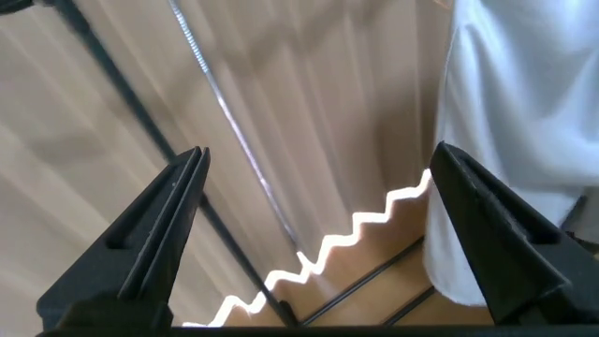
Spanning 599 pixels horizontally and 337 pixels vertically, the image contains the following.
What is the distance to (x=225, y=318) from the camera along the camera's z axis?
1111 mm

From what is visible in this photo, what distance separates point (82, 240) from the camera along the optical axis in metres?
0.741

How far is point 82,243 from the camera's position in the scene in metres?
0.742

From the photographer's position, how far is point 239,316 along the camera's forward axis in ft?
3.589

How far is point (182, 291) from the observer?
3.205 feet

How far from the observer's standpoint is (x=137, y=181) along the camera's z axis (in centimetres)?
72.7

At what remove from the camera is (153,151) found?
708 millimetres

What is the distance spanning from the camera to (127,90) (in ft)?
1.292
